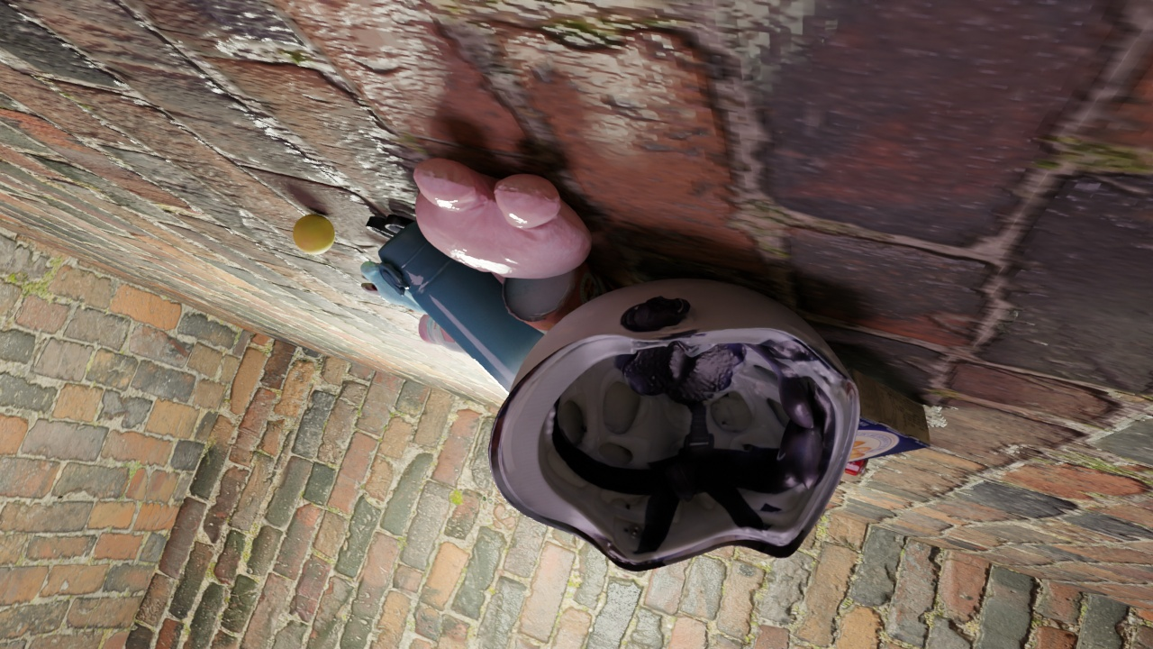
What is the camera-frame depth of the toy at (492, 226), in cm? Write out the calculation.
Edge pixels: (415, 209), (591, 240)
True span across the view: about 11.6 cm
Apparent span = sqrt((591 - 415)^2 + (240 - 209)^2) = 179 px
Focal length: about 830 px
Depth = focal length * true span / apparent span = 830 * 11.6 / 179 = 53.8 cm
